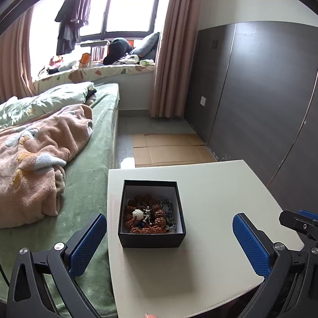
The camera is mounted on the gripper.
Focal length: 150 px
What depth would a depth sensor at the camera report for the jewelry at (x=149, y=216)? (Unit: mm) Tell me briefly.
That's 257 millimeters.
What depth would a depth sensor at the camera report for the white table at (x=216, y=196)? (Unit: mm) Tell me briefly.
That's 341 millimeters.
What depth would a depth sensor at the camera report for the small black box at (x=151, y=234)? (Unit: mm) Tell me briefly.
That's 197 millimeters.
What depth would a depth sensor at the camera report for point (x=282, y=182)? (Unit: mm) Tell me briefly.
That's 575 millimeters.
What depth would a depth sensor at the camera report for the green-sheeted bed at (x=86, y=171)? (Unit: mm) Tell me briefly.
That's 371 millimeters.
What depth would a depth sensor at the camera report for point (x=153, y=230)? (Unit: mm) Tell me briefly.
That's 219 millimeters.
